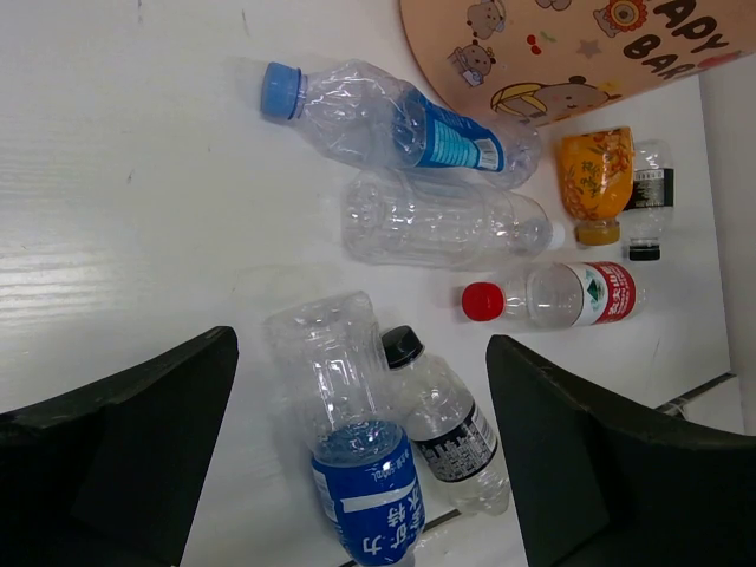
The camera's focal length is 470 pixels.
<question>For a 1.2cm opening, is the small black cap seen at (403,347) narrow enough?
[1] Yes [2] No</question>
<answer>[2]</answer>
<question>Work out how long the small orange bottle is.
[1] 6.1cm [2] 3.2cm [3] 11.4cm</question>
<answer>[3]</answer>
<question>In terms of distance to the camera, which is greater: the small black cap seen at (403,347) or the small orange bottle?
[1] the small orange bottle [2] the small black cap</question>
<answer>[1]</answer>
